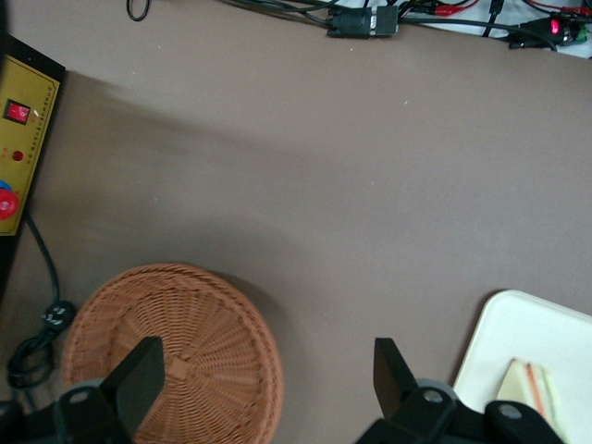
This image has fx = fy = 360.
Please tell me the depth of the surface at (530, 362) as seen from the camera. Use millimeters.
Depth: 445 millimeters.

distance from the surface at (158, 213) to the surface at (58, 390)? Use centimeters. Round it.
The distance is about 30 centimeters.

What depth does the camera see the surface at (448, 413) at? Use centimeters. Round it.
Somewhere near 10 centimeters.

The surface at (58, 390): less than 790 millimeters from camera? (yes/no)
Yes.

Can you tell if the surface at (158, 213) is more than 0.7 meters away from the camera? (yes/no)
No.

